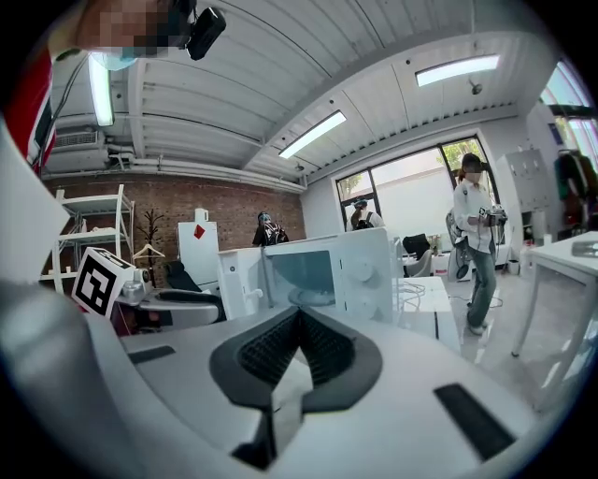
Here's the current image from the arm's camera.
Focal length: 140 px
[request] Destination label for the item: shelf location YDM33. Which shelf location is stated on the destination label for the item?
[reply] The stated shelf location is YDM33.
[request] Tell me the distance from the viewpoint to pixel x=320, y=268. [feet]
[reply] around 1.2 feet
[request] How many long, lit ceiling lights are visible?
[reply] Three lights
[request] distance camera the microwave at pixel x=327, y=271
[feet]
[reply] around 1.1 feet
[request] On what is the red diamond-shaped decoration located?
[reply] The red diamond-shaped decoration is on the front of the white cabinet-like appliance in the background.
[request] Depth estimate for pixel x=407, y=174, please. [feet]
[reply] around 7.8 feet
[request] Range to pixel x=335, y=190 (feet)?
[reply] around 10.9 feet
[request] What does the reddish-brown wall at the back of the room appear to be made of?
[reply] Brick
